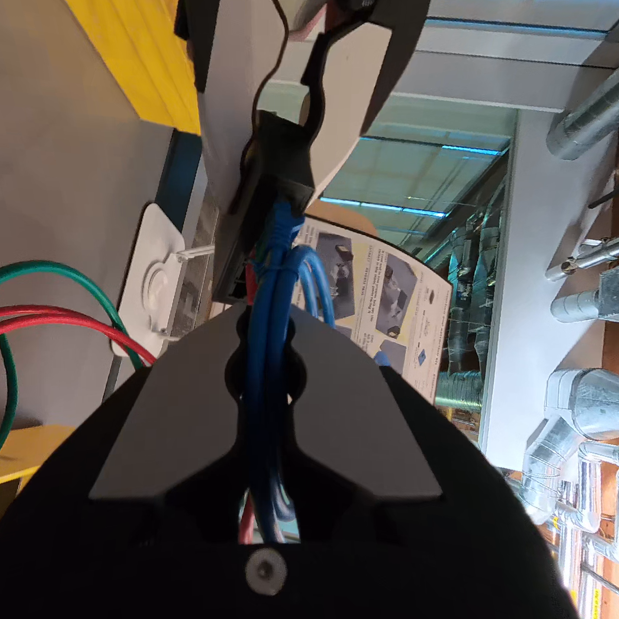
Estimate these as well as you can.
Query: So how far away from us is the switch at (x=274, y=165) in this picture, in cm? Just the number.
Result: 14.6
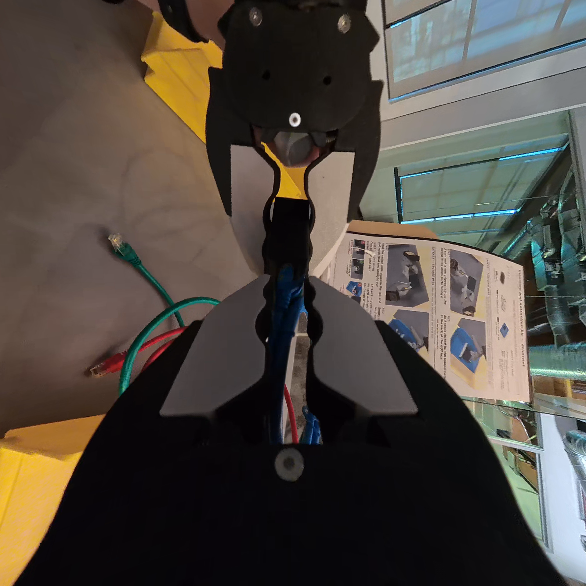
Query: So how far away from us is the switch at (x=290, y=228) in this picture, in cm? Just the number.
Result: 15.2
